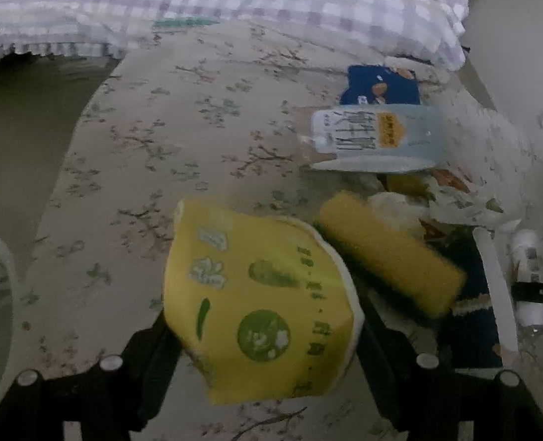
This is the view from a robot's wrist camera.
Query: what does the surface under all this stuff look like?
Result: pale with a floral branch pattern
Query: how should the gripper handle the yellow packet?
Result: close the jaws gently around its sides so it doesn't get crushed or burst.
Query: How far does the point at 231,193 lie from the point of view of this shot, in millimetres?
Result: 230 mm.
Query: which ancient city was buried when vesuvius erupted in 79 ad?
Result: pompeii
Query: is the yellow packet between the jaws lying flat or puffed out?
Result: puffed out
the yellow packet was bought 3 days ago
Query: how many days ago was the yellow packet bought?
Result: 3 days ago
